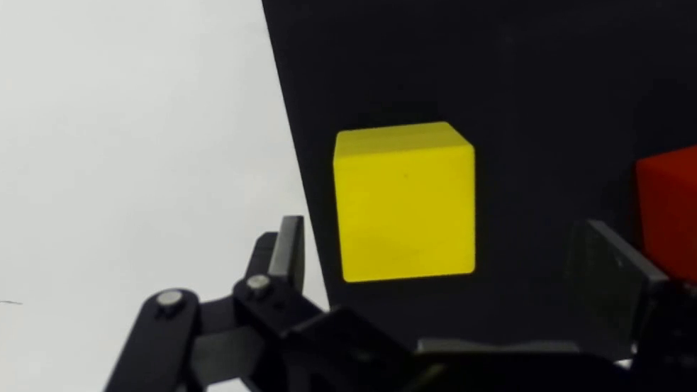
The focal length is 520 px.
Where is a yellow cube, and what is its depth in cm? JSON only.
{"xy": [406, 215], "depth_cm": 19.0}
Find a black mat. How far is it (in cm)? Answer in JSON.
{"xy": [532, 47], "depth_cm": 22.3}
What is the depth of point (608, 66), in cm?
22.5
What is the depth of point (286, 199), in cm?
24.7
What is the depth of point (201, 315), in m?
0.113
